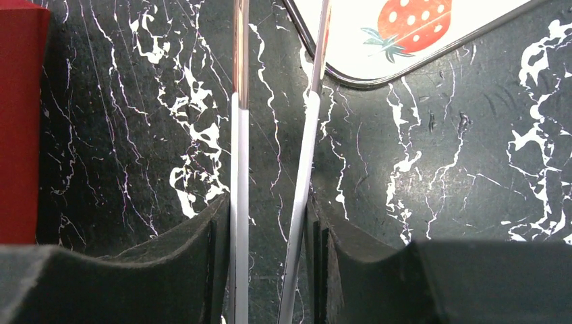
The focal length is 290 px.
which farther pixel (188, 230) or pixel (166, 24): pixel (166, 24)
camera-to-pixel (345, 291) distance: 74mm
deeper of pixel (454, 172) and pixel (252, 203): pixel (252, 203)
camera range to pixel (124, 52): 254mm
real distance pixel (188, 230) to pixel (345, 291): 52mm
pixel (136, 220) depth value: 289mm
